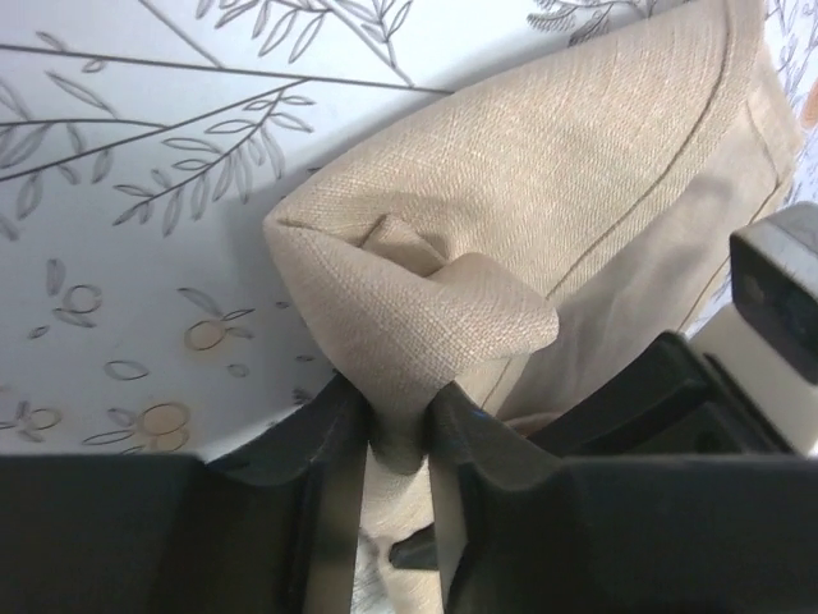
(1) From the wrist camera view, is the beige napkin near (432,252) on the gripper's left side?
Solution: No
(2) Forward distance along the gripper's pointing direction, fingertips to the beige napkin near (432,252), in centimetres? Tell me briefly.
Solution: 1.4 cm along the approach axis.
